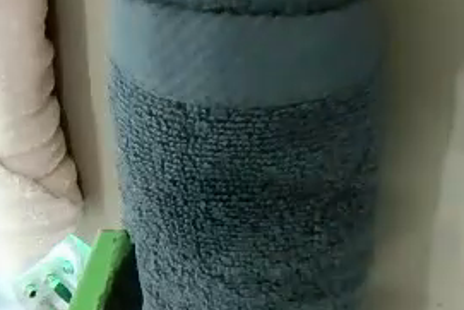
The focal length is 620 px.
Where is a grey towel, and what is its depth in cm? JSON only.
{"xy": [247, 172], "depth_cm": 15.0}
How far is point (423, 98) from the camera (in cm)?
19.3
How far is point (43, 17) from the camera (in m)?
0.29
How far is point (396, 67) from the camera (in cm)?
19.6
